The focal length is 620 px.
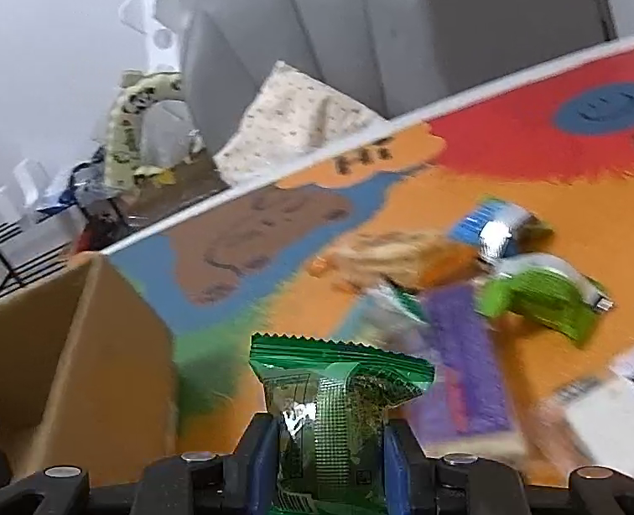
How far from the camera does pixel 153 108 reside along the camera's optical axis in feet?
5.68

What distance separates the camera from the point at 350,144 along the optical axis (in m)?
0.60

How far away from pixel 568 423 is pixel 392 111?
91.8 cm

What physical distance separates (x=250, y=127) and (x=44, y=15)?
125.2 centimetres

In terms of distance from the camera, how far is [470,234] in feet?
1.16

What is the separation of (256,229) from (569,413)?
0.35 metres

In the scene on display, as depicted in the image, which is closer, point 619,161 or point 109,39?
point 619,161

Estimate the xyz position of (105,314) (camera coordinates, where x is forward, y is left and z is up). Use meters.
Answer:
(0.323, 0.114, -0.030)

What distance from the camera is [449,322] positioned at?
0.30m

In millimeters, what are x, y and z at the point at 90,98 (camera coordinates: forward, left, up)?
(2016, 777, 549)

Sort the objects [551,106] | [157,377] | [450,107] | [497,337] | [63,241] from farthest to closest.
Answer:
1. [63,241]
2. [450,107]
3. [551,106]
4. [157,377]
5. [497,337]

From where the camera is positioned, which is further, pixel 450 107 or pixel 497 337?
pixel 450 107

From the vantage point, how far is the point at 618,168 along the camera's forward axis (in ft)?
1.26

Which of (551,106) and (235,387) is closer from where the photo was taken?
(235,387)

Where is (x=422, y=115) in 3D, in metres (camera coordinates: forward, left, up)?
(0.588, -0.100, 0.137)

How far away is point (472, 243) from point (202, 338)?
0.656ft

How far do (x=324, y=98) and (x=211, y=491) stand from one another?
1018 millimetres

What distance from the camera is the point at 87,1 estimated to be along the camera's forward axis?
1839mm

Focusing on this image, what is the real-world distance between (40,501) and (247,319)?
346 millimetres

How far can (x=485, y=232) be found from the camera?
348mm

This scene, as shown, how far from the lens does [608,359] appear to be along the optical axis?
26.8 centimetres

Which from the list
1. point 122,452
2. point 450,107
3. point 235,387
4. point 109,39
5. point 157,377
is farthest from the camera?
point 109,39

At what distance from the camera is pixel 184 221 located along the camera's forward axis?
62.6cm
